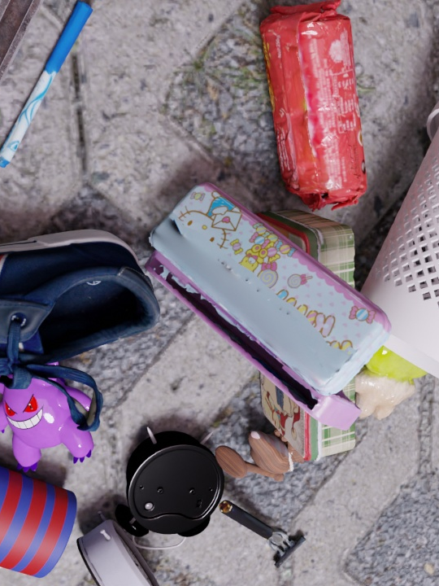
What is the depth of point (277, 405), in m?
0.634
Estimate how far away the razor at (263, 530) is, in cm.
73.5
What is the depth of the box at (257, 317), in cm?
58.1
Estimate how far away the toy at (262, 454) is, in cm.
70.3
